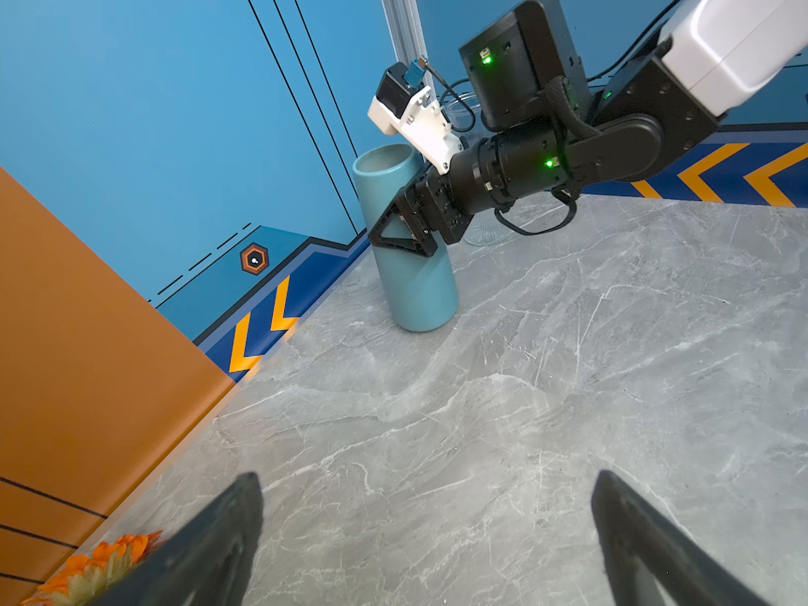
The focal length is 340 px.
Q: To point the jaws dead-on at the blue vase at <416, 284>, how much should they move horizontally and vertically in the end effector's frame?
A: Go 1.0 cm left and 8.7 cm down.
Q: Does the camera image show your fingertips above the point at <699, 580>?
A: Yes.
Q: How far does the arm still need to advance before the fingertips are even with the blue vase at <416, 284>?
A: Roughly 32.1 cm ahead of the tips.
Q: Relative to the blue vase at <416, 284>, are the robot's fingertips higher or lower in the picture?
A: The robot's fingertips are lower in the picture.
